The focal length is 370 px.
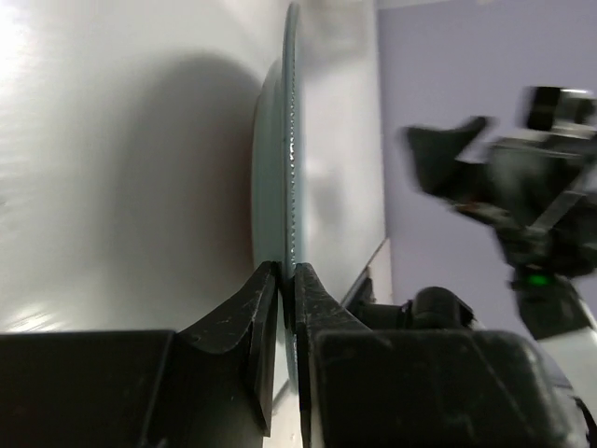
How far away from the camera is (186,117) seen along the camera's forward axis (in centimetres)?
19.7

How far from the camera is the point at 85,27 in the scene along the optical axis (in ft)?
0.47

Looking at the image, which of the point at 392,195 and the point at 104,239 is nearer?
the point at 104,239

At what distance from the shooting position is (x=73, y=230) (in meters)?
0.14

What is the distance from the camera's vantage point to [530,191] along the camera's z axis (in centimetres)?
26.6

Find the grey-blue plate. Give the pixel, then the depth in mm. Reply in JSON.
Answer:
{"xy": [270, 187], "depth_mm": 141}

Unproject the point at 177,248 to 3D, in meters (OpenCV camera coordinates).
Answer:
(-0.065, 0.010, 0.193)

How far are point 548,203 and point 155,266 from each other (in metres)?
0.28

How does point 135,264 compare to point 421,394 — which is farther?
point 135,264

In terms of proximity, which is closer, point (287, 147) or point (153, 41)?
point (287, 147)

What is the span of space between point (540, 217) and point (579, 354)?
0.686ft

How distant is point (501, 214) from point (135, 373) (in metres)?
0.34

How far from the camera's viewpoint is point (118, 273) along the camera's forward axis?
158 millimetres

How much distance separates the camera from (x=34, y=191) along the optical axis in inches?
4.93

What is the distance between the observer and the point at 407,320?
0.47 meters

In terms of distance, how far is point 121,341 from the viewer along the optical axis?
34 millimetres

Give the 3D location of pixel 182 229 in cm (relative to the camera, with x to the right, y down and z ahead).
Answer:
(-6.4, 0.0, 19.5)

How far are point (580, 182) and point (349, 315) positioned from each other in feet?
0.92
